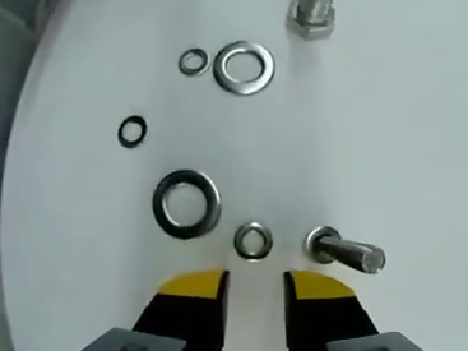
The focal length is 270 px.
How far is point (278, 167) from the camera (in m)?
0.139
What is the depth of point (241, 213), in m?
0.134
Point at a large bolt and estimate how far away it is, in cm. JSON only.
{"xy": [310, 17], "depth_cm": 14.5}
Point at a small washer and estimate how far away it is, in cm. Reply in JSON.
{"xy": [251, 227], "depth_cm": 13.2}
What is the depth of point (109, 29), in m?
0.162
